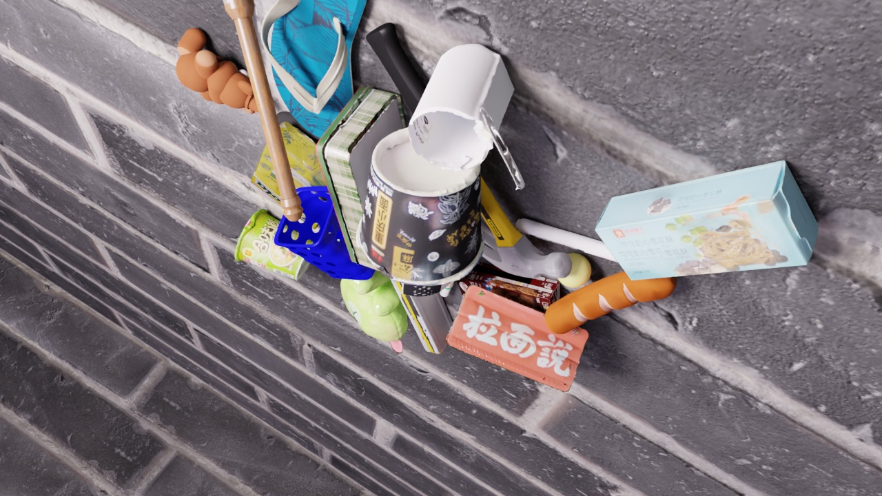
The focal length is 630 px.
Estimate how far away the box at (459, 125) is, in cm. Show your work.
Endpoints: (466, 44), (466, 170)
Actual span: about 11.0 cm
Apparent span = 170 - 44 = 126 px
Depth = focal length * actual span / apparent span = 630 * 11.0 / 126 = 55.0 cm
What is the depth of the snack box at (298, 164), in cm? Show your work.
Endpoints: (312, 139), (271, 198)
Actual span: about 9.9 cm
Apparent span = sqrt((312 - 271)^2 + (198 - 139)^2) = 72 px
Depth = focal length * actual span / apparent span = 630 * 9.9 / 72 = 86.6 cm
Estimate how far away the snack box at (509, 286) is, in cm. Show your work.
Endpoints: (466, 276), (558, 297)
Actual span: about 12.5 cm
Apparent span = sqrt((558 - 466)^2 + (297 - 276)^2) = 94 px
Depth = focal length * actual span / apparent span = 630 * 12.5 / 94 = 83.8 cm
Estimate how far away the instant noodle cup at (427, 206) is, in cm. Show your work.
Endpoints: (407, 128), (407, 283)
Actual span: about 15.6 cm
Apparent span = 283 - 128 = 155 px
Depth = focal length * actual span / apparent span = 630 * 15.6 / 155 = 63.4 cm
